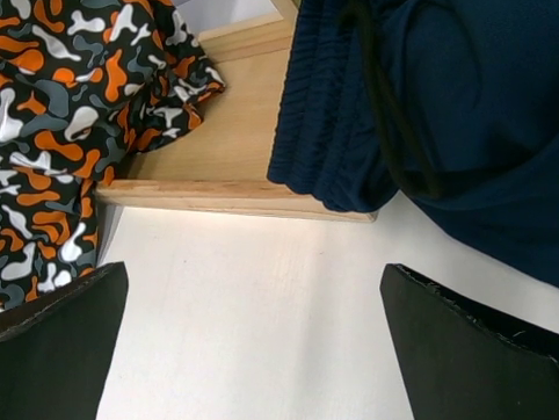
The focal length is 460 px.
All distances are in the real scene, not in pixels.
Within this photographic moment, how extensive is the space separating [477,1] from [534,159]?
7.8 cm

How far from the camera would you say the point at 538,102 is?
195 mm

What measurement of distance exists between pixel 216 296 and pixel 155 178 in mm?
207

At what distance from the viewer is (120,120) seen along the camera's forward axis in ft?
1.75

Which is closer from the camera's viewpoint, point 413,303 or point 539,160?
point 413,303

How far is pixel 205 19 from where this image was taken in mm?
712

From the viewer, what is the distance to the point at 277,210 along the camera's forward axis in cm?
45.6

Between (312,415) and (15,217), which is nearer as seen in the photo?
(312,415)

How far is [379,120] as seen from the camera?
222mm

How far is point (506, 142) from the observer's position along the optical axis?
21.3 cm

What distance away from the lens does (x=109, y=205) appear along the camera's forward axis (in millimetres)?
625

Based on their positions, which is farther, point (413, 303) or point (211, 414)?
point (211, 414)

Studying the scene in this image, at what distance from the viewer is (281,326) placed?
1.381 feet

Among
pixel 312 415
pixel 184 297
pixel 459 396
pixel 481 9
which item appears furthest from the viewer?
pixel 184 297

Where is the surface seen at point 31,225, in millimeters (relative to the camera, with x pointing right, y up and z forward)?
(-306, -19, 529)

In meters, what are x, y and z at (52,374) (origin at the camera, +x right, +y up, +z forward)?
(-0.052, -0.037, 0.097)

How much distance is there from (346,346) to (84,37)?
435 mm

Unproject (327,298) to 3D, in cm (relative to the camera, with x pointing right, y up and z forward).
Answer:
(4.5, -8.1, 40.8)

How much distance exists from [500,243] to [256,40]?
399mm

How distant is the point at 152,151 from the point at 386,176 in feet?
1.47

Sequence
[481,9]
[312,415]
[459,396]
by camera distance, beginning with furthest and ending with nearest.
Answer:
[312,415]
[481,9]
[459,396]

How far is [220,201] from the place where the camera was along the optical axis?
19.04 inches

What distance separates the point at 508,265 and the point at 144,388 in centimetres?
38.2
